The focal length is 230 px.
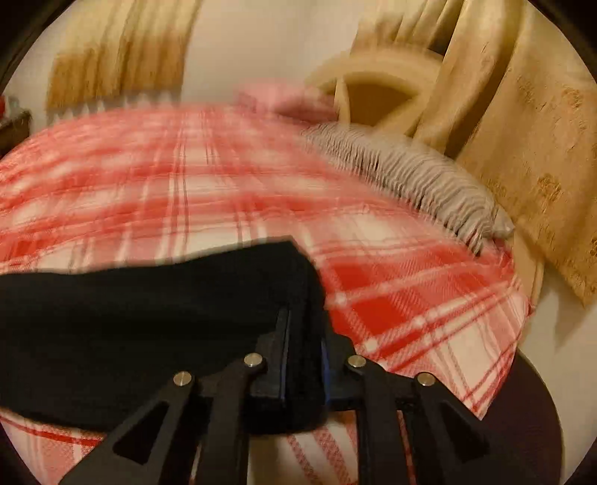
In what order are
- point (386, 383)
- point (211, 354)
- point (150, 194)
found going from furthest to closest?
point (150, 194)
point (211, 354)
point (386, 383)

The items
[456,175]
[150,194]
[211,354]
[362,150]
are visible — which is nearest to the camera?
[211,354]

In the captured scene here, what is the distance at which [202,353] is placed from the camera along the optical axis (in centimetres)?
11.3

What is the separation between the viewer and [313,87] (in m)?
1.19

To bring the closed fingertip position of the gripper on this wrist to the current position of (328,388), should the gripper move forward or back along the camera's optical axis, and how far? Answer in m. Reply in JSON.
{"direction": "back", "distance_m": 0.061}

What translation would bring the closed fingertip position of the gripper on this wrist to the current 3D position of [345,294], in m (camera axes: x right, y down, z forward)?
(0.030, -0.010, 0.029)

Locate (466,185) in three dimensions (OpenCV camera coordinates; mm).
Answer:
(347, -150, 371)

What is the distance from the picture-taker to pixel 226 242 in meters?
0.20

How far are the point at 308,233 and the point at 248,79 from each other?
2.15 meters

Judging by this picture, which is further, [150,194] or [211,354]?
[150,194]

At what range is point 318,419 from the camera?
8.8cm

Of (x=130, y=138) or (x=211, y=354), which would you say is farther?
(x=130, y=138)

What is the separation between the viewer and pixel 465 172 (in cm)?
46.9

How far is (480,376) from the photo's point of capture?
0.11 meters

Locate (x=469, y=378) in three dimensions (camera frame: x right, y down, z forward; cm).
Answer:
(11.8, 8.5, 11.1)

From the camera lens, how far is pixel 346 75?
0.91 meters

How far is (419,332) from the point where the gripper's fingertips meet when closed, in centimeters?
8.1

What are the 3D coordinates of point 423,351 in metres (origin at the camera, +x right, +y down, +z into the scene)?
(0.079, 0.061, 0.123)

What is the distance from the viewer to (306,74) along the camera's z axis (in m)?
1.33

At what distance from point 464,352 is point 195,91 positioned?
2.31 m

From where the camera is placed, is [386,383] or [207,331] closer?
[386,383]

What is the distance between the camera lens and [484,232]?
1.053 feet

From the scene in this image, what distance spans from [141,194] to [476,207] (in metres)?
0.55

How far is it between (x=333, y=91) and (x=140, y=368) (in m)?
1.39

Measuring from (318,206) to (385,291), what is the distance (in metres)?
0.16

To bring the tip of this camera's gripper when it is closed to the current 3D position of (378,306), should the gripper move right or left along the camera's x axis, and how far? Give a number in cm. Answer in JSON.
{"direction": "right", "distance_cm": 5.3}

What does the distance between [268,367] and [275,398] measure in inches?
0.63
